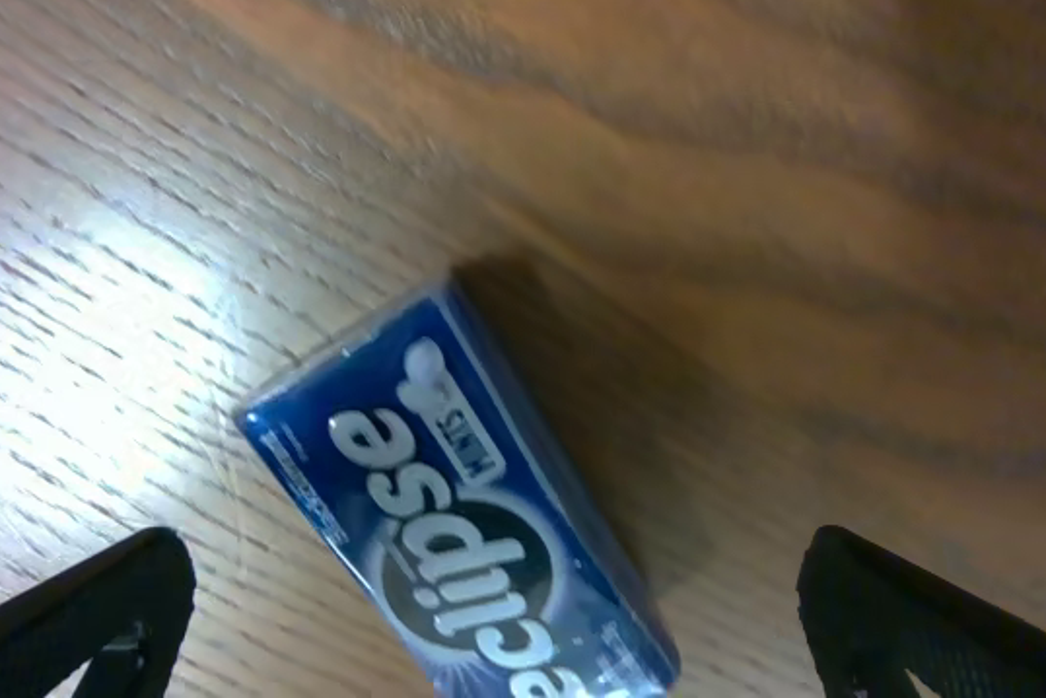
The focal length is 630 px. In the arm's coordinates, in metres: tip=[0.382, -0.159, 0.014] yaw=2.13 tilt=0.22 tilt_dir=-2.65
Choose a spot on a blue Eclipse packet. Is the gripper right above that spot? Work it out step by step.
Blue Eclipse packet: pixel (465, 523)
Going straight down, the gripper lands at: (488, 569)
Gap right in the picture ≈ -0.003 m
Gap up in the picture ≈ 0.008 m
Picture right, in the arm's axes = (cos(yaw), sin(yaw)) = (cos(2.13), sin(2.13)) = (-0.531, 0.848)
Picture up, in the arm's axes = (-sin(yaw), cos(yaw)) = (-0.848, -0.531)
Move = gap right × picture right + gap up × picture up = -0.003 × (-0.531, 0.848) + 0.008 × (-0.848, -0.531) = (-0.005, -0.007) m
Goal = tip + move = (0.382, -0.159) + (-0.005, -0.007) = (0.377, -0.166) m
Length of the move = √((-0.005)² + (-0.007)²) = 0.009 m
Lined up (within 0.02 m)? 0.009 < 0.02, so yes
